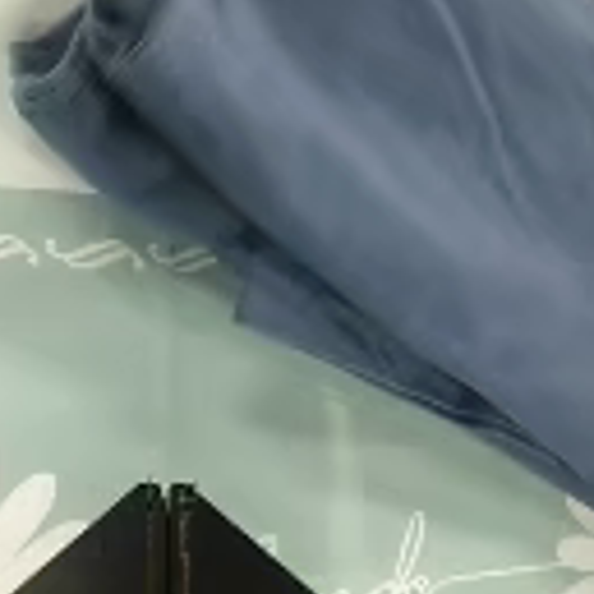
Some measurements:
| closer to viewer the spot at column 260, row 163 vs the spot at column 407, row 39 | The spot at column 260, row 163 |
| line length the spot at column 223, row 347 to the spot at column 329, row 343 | 3.4 cm |
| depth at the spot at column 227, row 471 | 35.8 cm |
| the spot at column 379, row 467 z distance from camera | 39.2 cm |
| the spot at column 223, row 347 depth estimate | 35.9 cm |
